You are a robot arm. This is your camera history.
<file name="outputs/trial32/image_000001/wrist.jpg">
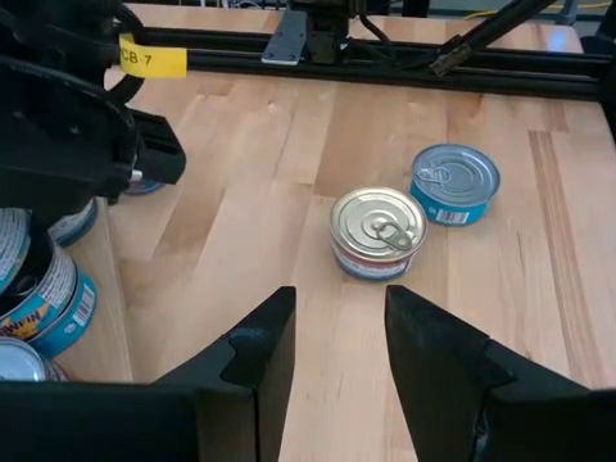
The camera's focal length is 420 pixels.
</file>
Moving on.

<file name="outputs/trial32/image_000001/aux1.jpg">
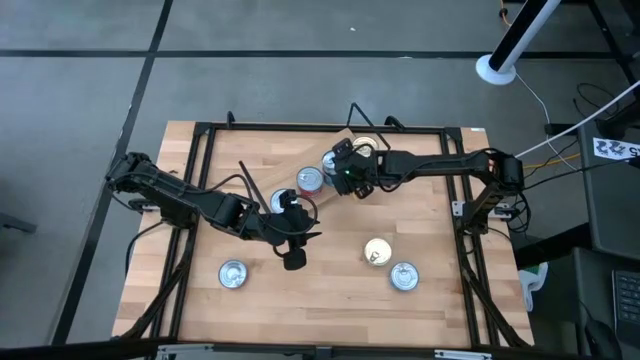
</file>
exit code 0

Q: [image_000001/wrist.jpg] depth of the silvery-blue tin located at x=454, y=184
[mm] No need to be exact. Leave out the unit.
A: 407
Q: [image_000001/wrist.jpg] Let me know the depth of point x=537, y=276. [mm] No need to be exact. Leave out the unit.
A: 377
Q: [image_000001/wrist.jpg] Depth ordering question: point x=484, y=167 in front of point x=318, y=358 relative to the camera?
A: Nope
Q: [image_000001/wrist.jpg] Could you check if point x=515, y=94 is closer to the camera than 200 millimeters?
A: Nope
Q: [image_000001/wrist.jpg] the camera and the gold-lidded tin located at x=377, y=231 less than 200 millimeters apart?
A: Nope
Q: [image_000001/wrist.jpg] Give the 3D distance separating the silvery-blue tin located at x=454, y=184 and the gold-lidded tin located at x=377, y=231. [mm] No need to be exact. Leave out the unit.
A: 103
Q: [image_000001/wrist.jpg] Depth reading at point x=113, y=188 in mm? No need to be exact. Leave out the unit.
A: 180
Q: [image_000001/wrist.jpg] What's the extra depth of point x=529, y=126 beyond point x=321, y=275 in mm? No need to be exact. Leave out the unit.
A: 106
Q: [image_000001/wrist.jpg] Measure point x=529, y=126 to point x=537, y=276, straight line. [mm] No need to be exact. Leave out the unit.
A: 209
